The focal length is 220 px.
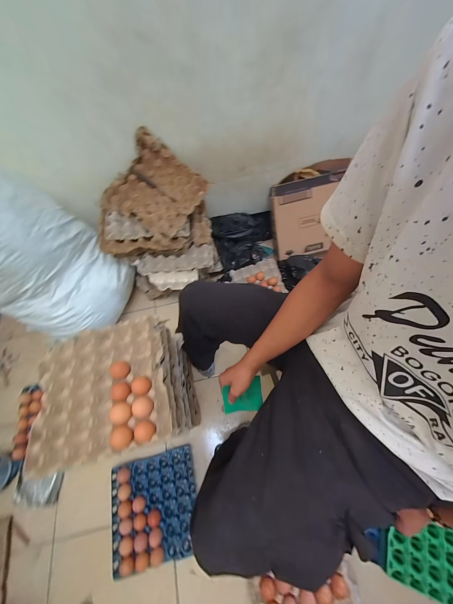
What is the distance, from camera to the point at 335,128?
97.8cm

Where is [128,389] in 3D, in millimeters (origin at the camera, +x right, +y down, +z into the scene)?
(-234, 209, 518)

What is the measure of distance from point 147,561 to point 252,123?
1594 mm

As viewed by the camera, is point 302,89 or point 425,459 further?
point 302,89

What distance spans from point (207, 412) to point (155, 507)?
0.332 metres

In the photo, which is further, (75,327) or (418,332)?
(75,327)

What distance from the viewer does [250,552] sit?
0.347 metres

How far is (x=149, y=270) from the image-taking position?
913 mm

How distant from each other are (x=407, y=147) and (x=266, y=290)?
0.385 metres

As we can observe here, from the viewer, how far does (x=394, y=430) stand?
291 millimetres

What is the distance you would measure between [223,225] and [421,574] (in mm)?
1429

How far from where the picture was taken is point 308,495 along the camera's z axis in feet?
1.118

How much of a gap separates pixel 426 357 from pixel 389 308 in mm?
67

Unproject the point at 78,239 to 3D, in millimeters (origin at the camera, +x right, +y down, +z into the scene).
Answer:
(-583, -247, 856)

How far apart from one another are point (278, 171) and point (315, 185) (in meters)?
0.188

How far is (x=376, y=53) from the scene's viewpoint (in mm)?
738

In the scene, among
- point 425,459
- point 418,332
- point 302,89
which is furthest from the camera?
point 302,89

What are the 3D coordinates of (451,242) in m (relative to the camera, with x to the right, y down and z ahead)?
(0.175, -0.046, 0.169)

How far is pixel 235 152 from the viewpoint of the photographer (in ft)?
3.296

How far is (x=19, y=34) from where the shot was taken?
71.4cm

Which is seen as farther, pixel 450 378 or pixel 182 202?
pixel 182 202

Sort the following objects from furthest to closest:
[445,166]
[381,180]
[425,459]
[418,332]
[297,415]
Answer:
[297,415] → [425,459] → [418,332] → [381,180] → [445,166]

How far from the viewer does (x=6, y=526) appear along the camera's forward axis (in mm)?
767
